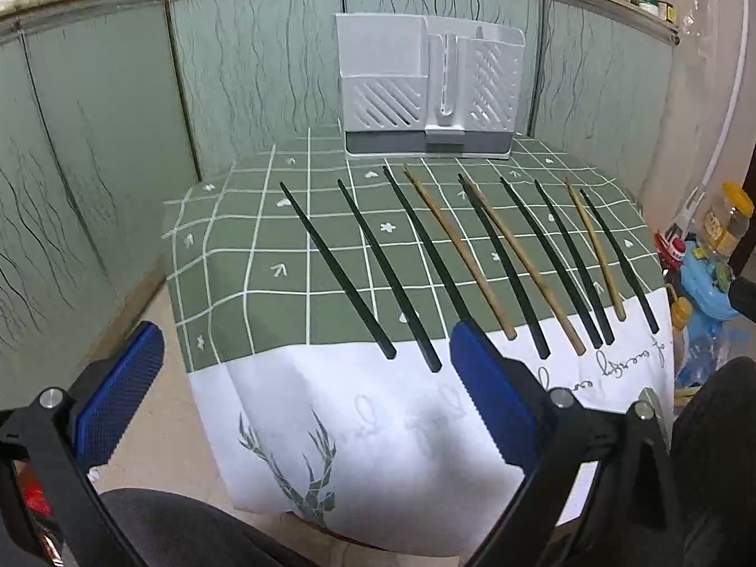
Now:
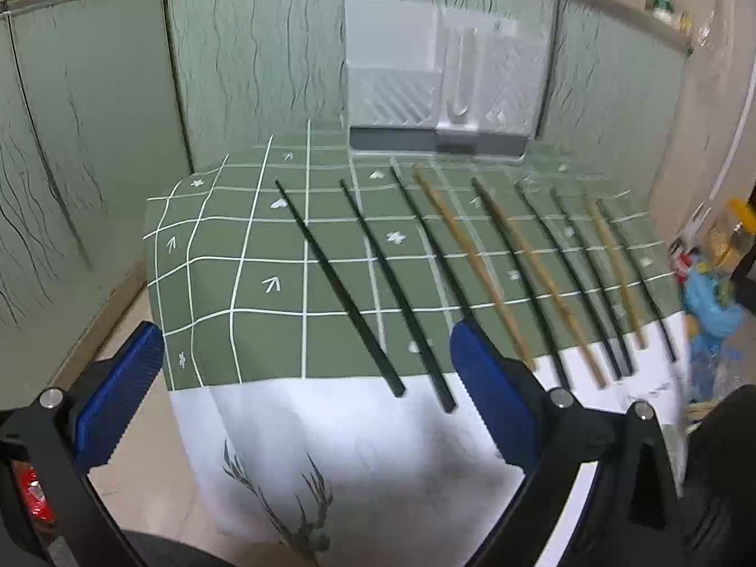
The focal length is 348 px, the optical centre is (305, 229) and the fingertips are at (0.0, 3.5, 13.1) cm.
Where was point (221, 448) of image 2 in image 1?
[236, 421]
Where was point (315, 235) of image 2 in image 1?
[316, 228]
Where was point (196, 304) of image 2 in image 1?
[213, 291]
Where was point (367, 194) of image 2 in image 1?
[362, 192]
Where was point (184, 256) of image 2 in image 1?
[201, 250]
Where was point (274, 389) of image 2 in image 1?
[283, 355]
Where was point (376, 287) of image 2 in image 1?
[370, 269]
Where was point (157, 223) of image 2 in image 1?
[174, 224]
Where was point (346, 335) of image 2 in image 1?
[345, 309]
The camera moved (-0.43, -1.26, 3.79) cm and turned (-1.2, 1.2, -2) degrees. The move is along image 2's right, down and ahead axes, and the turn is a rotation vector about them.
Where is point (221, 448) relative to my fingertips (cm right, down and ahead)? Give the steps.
In image 1: (236, 421)
Lens distortion: too large to triangulate
Estimated depth ≈ 21.9 cm
Right of the camera ≈ -6.3 cm
Down from the camera ≈ 16.5 cm
From the fingertips = (right, down, depth) − fingertips = (-6.3, 16.5, 21.9) − (0.0, 3.5, 13.1) = (-6.3, 13.0, 8.8) cm
If I closed now, would that point be between the fingertips? no
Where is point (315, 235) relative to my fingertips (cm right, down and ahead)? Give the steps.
In image 1: (316, 228)
Lens distortion: small
Without the rotation = (316, 228) rotated by (1.2, -1.2, 2) degrees = (309, 221)
Shift in y = 221 − 235 = -14 px
Pixels from centre = 221 − 229 = -8 px
Depth = (focal length × move down − pixels from centre × move ahead) / shift = (348 × (-1.26) − (-8) × 3.79) / (-14) = (-438.48 − (-30.32)) / (-14) = -408.16 / (-14) = 29.2 cm
Right of the camera = (x − centre x) × depth / focal length = (315 − 305) × 29.2 / 348 = 0.8 cm
Down from the camera = (y − centre y) × depth / focal length = (235 − 229) × 29.2 / 348 = 0.5 cm
From the fingertips = (right, down, depth) − fingertips = (0.8, 0.5, 29.2) − (0.0, 3.5, 13.1) = (0.8, -3.0, 16.1) cm
If I closed now, would that point be between the fingertips? no
